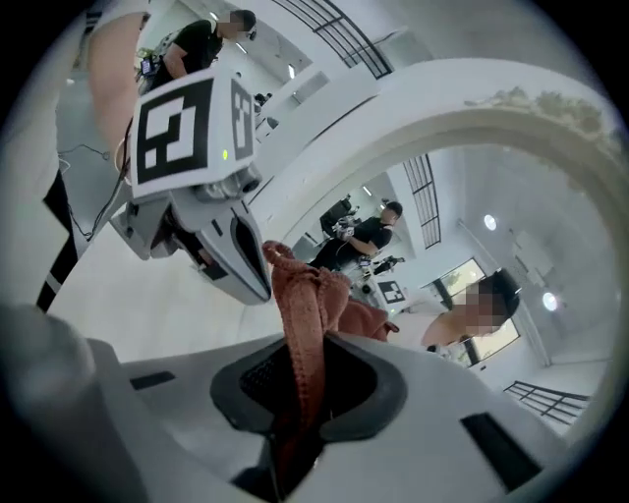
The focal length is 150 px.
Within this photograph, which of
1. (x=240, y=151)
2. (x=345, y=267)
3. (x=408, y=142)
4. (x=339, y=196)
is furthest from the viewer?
(x=345, y=267)

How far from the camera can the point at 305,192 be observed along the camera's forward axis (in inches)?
11.90

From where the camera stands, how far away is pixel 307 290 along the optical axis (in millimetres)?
95

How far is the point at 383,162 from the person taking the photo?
0.247m

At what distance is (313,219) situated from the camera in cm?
33.0

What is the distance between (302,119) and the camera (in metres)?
0.797

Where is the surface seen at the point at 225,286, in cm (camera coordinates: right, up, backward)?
(-7.7, -2.7, -11.6)

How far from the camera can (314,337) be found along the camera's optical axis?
82 millimetres

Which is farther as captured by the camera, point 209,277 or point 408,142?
point 408,142

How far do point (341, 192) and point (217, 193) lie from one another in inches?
10.33

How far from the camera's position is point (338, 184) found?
0.285 metres

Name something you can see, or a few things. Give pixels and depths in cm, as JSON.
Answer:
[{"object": "cloth", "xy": [306, 314], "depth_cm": 8.9}]

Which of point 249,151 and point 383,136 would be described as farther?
point 383,136

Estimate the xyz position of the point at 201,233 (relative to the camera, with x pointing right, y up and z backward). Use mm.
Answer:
(-72, 14, -82)

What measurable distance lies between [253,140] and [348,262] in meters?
1.725

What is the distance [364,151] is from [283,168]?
99.7 centimetres

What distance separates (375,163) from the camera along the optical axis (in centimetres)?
25.1

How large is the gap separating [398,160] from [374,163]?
0.155 ft
